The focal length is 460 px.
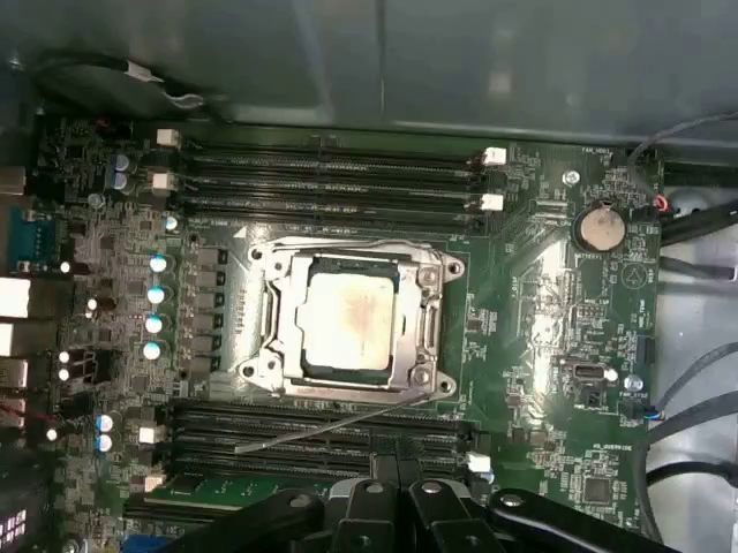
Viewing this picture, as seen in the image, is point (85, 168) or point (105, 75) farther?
point (85, 168)

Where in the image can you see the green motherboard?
[542,333]

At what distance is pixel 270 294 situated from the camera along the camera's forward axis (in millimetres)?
219

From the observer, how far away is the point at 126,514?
8.44 inches

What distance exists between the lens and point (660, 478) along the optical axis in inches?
8.61

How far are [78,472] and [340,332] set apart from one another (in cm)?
15.0

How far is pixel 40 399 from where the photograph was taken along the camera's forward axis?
221 mm

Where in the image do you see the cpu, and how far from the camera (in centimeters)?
[344,324], 21.4 centimeters

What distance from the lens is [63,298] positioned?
0.223 metres

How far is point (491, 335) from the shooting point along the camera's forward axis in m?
0.220

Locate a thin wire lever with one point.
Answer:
[346,422]

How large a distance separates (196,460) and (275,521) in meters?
0.142

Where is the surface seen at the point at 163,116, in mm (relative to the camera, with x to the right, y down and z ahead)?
(-101, -83, 225)

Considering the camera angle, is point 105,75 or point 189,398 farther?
point 189,398

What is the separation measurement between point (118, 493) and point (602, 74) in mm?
279

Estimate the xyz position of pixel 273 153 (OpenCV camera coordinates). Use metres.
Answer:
(-0.045, -0.063, 0.222)

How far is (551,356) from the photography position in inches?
8.61

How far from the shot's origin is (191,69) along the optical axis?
0.592 feet

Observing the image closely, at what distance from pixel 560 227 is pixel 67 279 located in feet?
0.793
